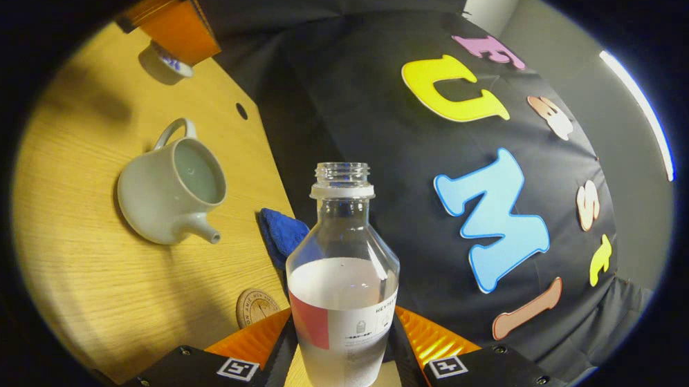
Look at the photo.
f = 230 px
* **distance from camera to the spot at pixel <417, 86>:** 0.59 m.
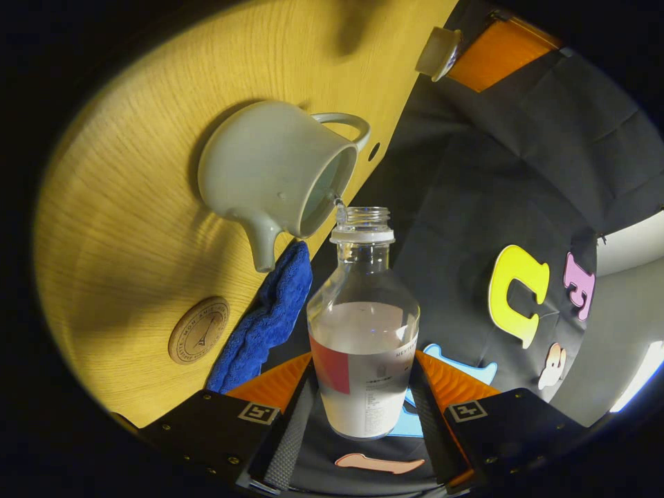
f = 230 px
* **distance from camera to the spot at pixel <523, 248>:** 0.55 m.
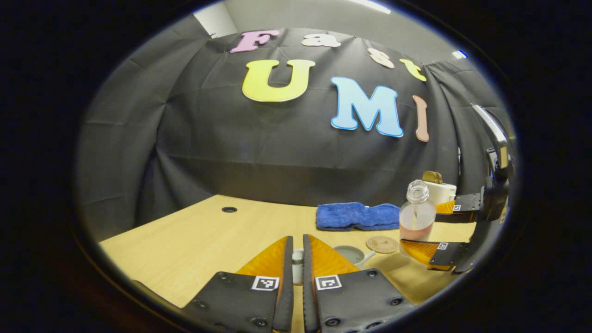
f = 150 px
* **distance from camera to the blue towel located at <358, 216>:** 0.43 m.
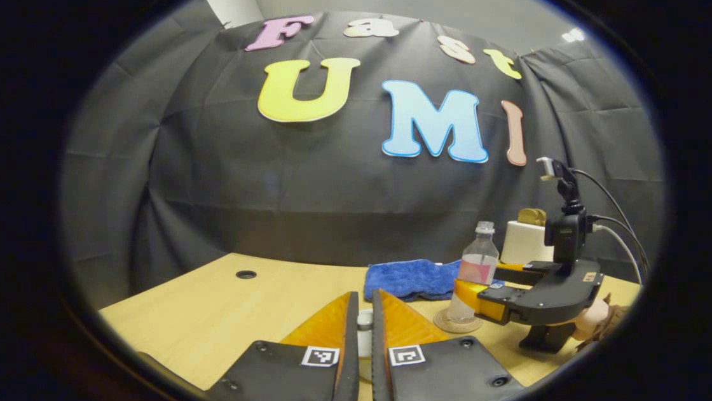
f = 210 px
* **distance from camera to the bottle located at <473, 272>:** 0.26 m.
